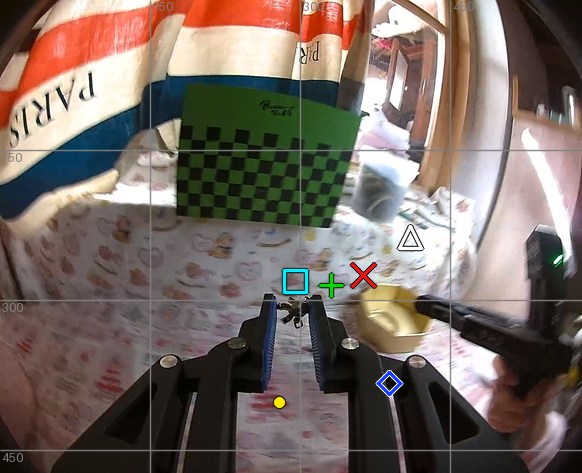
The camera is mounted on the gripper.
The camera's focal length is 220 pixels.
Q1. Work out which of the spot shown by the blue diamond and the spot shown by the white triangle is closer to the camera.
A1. The spot shown by the blue diamond is closer to the camera.

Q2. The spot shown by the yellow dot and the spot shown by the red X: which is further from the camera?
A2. The spot shown by the red X.

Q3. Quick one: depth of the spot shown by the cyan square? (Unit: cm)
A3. I'd estimate 31.1 cm.

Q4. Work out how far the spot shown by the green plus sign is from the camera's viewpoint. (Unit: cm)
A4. 33.0 cm or so.

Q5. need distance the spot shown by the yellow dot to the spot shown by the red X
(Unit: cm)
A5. Best guess: 22.9 cm.

